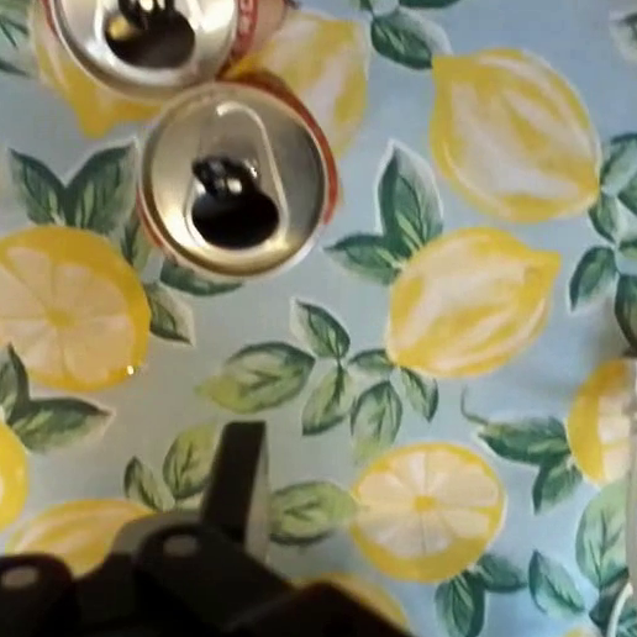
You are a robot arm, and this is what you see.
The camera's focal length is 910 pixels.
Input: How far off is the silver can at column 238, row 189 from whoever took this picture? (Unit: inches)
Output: 9.9 in
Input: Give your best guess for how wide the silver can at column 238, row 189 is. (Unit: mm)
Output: 56 mm
